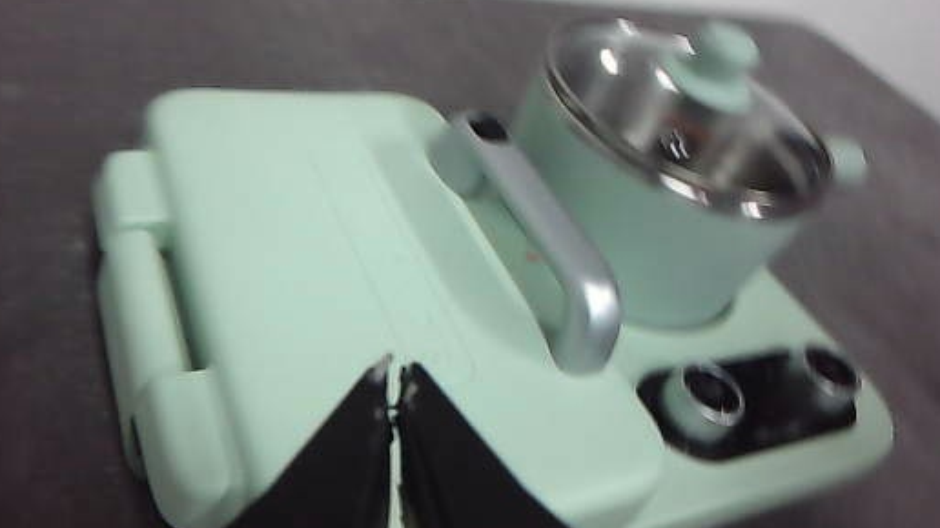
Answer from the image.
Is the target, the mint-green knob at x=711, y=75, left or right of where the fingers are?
right
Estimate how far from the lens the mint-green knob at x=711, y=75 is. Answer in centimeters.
40.9
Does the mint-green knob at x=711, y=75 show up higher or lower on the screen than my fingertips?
higher
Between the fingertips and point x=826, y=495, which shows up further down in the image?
point x=826, y=495
